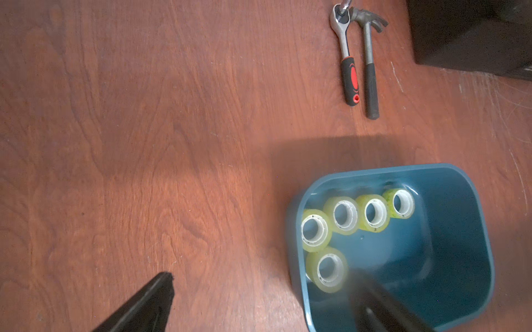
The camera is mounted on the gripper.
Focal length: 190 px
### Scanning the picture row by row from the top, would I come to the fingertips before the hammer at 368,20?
No

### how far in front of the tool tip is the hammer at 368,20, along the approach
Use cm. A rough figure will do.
About 30 centimeters

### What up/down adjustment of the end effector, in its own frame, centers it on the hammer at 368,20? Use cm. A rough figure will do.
Up 15 centimeters

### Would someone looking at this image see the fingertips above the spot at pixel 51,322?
Yes

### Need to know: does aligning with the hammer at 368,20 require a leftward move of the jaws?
No

